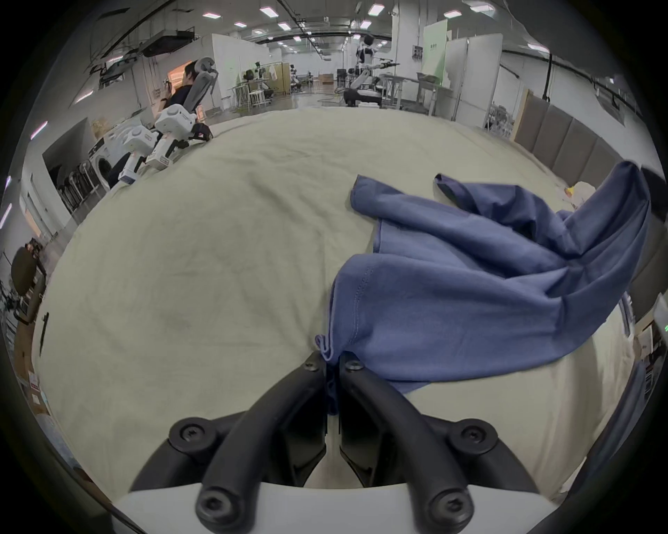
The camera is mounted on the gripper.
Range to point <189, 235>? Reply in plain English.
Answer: From the viewpoint of this photo, point <189, 235> is 19 centimeters away.
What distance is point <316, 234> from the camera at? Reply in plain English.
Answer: Point <316, 234> sits 18 centimeters from the camera.
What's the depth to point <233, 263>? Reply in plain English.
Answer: Point <233, 263> is at a depth of 17 centimeters.
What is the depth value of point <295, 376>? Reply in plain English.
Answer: Looking through the camera, point <295, 376> is about 8 centimeters away.
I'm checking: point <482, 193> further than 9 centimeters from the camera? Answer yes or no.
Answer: yes
